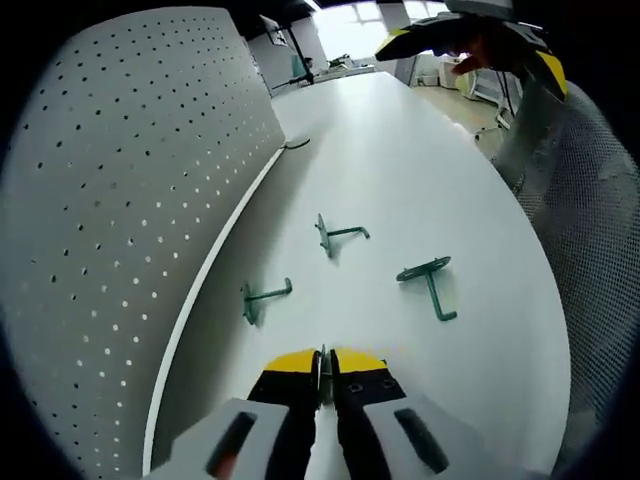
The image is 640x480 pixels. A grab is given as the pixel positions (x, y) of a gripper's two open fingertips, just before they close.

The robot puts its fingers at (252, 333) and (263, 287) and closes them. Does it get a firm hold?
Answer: Yes

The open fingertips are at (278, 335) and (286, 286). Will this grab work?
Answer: No

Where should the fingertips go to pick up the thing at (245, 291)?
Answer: [[241, 343], [269, 275]]

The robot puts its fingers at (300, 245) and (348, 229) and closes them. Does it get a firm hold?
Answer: No

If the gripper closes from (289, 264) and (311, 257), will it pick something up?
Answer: No

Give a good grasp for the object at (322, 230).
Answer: [[311, 245], [340, 234]]

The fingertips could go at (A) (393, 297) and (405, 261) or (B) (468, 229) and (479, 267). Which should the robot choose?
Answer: A

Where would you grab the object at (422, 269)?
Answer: [[397, 257], [441, 297]]

